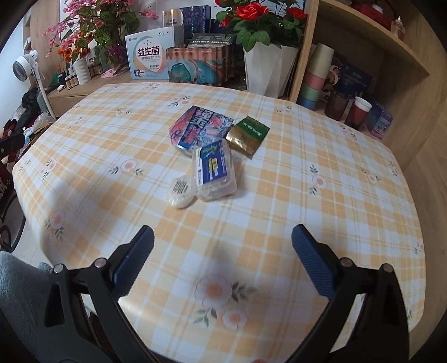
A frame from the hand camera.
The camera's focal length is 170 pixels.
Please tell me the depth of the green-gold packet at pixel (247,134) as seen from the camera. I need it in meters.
0.302 m or so.
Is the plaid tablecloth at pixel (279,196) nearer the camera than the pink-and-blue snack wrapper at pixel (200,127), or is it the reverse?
The plaid tablecloth is nearer.
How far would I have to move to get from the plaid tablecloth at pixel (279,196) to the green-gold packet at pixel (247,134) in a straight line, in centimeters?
12.8 cm or so.
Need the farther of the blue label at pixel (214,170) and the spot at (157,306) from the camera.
The blue label at pixel (214,170) is deeper.
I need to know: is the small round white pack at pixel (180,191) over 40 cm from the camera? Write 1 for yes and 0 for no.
0
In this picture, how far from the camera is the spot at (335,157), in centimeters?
It's about 30.7 cm away.
